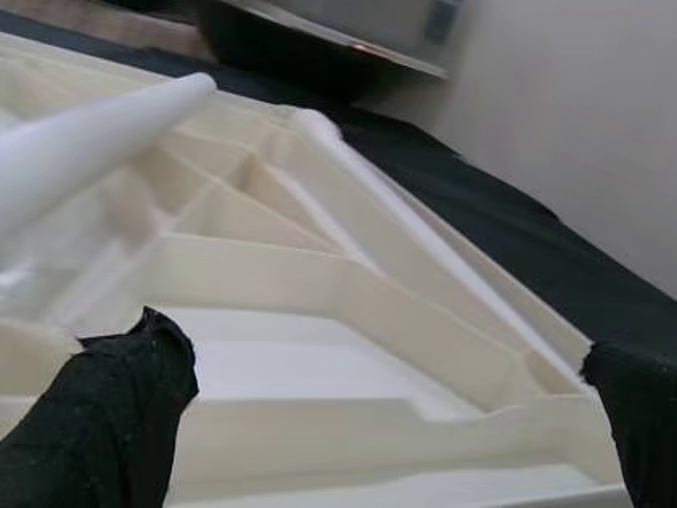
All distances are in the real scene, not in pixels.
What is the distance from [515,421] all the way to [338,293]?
96 mm

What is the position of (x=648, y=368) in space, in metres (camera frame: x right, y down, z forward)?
(0.042, 0.015, 0.086)

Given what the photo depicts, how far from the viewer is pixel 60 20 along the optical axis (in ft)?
3.38

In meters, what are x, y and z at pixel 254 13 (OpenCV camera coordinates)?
(-0.108, -0.310, 0.853)

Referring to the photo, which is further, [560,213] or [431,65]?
[431,65]

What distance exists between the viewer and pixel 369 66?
88.6 cm

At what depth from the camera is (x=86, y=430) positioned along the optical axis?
2.63 inches

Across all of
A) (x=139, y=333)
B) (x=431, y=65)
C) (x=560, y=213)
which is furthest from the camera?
(x=431, y=65)

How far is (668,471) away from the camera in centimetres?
7.9

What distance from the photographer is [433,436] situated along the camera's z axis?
0.20 m

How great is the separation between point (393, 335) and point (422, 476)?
3.08 inches

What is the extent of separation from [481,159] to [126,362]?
84.9cm

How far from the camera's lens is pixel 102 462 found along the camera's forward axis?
0.07 meters

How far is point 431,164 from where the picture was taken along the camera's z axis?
771 mm

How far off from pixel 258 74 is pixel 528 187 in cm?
37.9

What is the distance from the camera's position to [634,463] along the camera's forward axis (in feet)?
0.28

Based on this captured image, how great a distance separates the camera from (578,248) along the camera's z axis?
0.67m

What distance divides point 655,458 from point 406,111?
962 millimetres

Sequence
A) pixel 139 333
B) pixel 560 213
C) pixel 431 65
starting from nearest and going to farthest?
1. pixel 139 333
2. pixel 560 213
3. pixel 431 65

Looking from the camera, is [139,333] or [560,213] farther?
[560,213]

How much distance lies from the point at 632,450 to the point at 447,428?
0.12 m

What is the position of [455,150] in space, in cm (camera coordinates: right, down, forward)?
(16.6, -14.6, 92.7)
